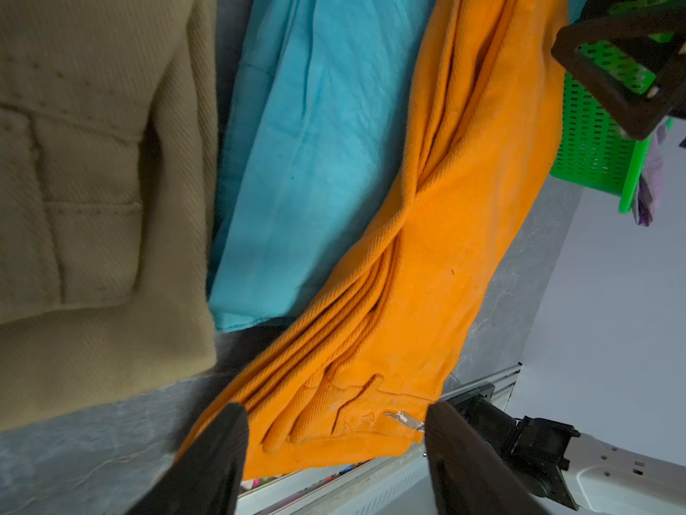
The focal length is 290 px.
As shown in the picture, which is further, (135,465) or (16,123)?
(135,465)

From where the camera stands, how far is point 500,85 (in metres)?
0.168

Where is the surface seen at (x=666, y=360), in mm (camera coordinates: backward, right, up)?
(-565, 596, -178)

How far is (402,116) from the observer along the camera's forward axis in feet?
0.493

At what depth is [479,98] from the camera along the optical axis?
162 millimetres

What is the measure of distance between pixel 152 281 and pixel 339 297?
82 mm

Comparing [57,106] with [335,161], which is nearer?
[57,106]

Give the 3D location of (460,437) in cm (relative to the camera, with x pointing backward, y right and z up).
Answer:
(-7.8, 3.1, -4.4)

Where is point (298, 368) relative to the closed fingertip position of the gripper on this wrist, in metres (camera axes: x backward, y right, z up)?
(-0.048, -0.018, -0.003)

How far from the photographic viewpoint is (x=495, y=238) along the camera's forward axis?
0.243 metres

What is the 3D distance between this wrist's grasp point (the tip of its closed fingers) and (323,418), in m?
0.092

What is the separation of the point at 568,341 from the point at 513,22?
0.700 m

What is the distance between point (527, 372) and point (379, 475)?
21.26 inches

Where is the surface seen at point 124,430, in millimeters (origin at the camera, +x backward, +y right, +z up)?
(-123, -97, -72)

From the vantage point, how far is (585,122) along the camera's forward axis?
280 millimetres

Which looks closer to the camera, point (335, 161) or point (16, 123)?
point (16, 123)

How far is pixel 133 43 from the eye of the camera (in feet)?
0.248

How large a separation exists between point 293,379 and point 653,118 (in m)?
0.242

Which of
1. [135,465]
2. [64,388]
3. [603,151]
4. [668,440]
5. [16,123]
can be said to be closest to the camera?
[16,123]

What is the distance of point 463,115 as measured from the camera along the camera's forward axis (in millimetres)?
160

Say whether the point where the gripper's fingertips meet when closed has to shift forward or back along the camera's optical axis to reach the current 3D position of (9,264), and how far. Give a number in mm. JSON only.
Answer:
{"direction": "back", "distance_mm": 20}

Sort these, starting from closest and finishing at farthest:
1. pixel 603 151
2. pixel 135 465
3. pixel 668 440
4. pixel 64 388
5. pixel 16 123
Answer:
pixel 16 123, pixel 64 388, pixel 135 465, pixel 603 151, pixel 668 440

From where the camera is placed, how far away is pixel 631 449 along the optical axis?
0.581 metres

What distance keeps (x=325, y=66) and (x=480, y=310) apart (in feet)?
1.229

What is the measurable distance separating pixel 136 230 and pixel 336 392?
0.131m

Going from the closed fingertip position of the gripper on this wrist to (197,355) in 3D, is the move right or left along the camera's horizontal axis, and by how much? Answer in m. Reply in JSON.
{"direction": "left", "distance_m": 0.056}

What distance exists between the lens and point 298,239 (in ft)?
0.438
